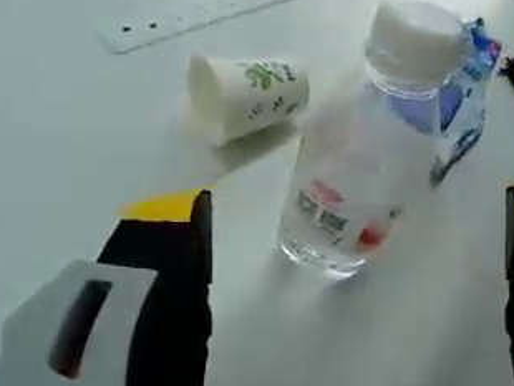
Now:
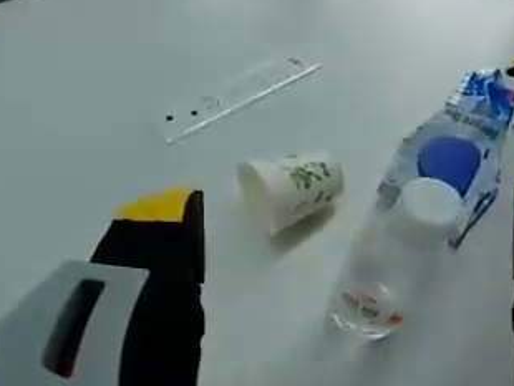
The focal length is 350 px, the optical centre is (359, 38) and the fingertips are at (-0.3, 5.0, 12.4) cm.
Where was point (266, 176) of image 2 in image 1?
[220, 73]
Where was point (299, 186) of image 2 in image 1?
[256, 85]
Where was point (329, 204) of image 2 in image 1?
[290, 118]
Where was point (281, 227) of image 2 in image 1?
[230, 136]
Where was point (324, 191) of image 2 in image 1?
[285, 97]
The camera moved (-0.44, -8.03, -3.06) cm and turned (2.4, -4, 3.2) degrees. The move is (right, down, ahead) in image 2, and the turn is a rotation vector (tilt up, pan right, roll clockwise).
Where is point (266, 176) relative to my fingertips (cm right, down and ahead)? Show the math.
Same point in image 1: (220, 73)
Lens distortion: too large to triangulate
Depth by eye ≈ 27.0 cm
Right of the camera ≈ -7.8 cm
Down from the camera ≈ 11.6 cm
From the fingertips = (right, down, depth) - fingertips = (-7.8, 11.6, 27.0) - (-0.3, 5.0, 12.4) = (-7.5, 6.6, 14.6) cm
Would the fingertips close on that exact spot? no
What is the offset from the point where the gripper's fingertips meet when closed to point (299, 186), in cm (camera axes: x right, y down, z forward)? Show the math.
Same point in image 1: (256, 85)
Lens distortion: too large to triangulate
Depth by eye ≈ 27.8 cm
Right of the camera ≈ -5.1 cm
Down from the camera ≈ 12.7 cm
From the fingertips = (right, down, depth) - fingertips = (-5.1, 12.7, 27.8) - (-0.3, 5.0, 12.4) = (-4.8, 7.7, 15.4) cm
Would the fingertips close on that exact spot? no
